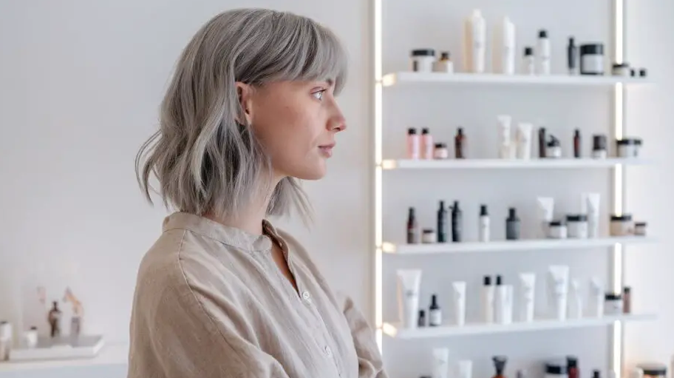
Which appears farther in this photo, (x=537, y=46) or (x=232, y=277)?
(x=537, y=46)

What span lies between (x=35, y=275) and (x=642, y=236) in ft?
6.43

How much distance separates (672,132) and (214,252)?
92.6 inches

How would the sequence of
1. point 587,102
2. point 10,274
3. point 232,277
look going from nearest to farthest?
point 232,277, point 10,274, point 587,102

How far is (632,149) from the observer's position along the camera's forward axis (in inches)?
111

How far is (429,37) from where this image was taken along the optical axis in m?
2.72

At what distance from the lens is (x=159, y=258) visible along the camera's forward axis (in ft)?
3.46

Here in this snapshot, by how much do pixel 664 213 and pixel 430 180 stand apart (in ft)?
3.01

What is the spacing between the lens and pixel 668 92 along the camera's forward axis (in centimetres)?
299

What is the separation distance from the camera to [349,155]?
8.68 feet

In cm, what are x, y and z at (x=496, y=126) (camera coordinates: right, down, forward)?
(54, -21, 280)

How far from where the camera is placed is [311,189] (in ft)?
8.62

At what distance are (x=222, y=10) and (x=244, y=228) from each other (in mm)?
1461

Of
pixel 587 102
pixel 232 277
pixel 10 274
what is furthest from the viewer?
pixel 587 102

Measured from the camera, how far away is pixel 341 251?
8.73ft

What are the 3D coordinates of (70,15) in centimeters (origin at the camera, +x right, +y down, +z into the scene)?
(-78, -51, 240)

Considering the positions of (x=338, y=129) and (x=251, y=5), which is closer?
(x=338, y=129)

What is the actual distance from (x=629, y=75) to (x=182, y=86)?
2.07 m

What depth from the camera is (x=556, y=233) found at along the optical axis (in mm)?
2725

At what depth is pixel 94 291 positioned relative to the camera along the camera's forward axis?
8.05 feet

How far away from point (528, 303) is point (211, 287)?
74.0 inches

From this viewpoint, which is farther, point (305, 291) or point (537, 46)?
point (537, 46)

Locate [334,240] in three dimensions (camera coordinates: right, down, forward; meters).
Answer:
(-0.01, 0.16, 2.65)
